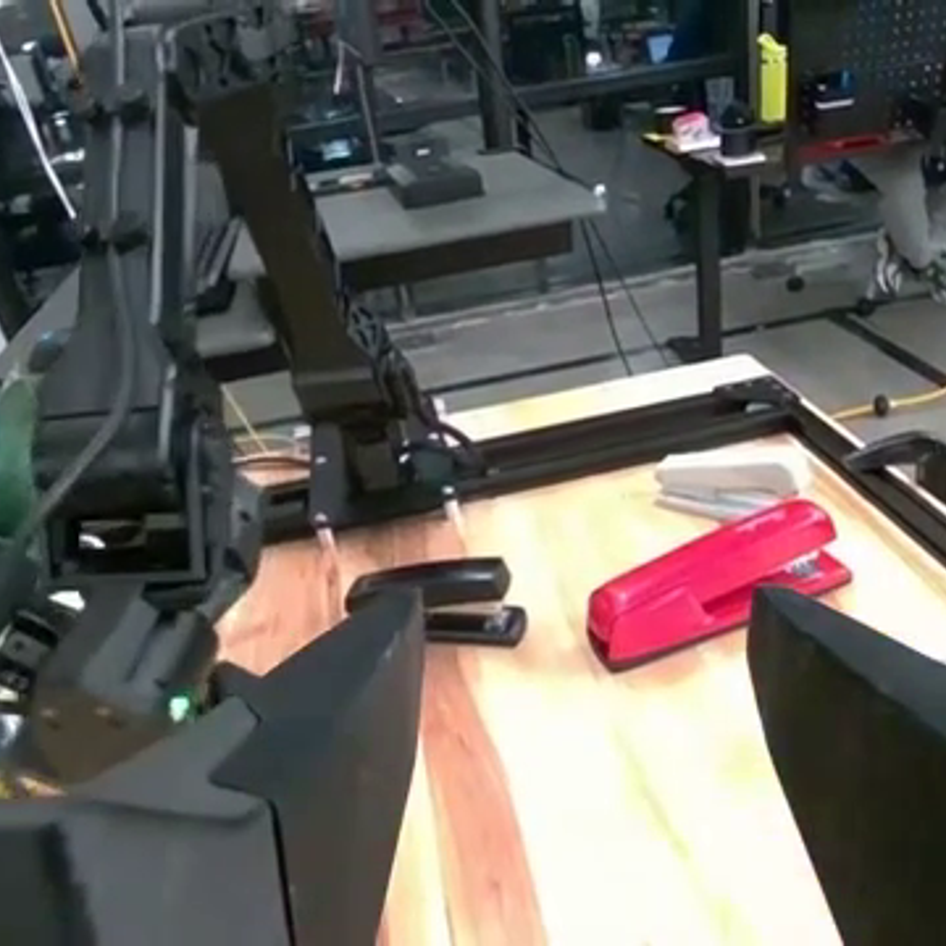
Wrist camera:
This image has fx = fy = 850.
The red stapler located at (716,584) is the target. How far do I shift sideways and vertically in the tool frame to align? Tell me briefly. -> Shift 11.2 centimeters right and 19.2 centimeters down.
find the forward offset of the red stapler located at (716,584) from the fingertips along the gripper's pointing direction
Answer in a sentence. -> Moving straight along its axis, the tool tip reaches the level of the red stapler located at (716,584) after 37.2 centimeters.
